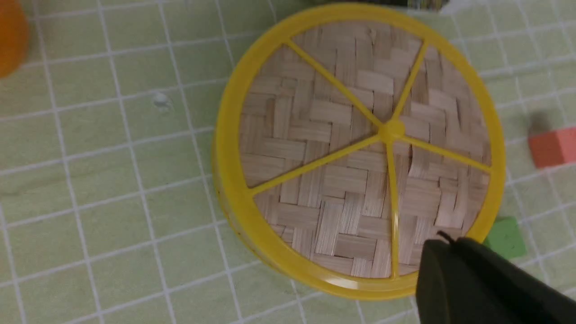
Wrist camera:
In camera coordinates, the spot at pixel (551, 111) has a depth of seventeen inches.
In camera coordinates, the spot at pixel (91, 277) has a depth of twelve inches.
In camera coordinates, the spot at pixel (107, 191) has a depth of thirteen inches.
In camera coordinates, the spot at pixel (476, 173) has a depth of twelve inches.
In camera coordinates, the spot at pixel (402, 267) has a depth of eleven inches.
In camera coordinates, the spot at pixel (292, 148) has a depth of eleven inches.
Taking depth into account, the spot at pixel (456, 29) and the spot at pixel (91, 277) are sixteen inches apart.
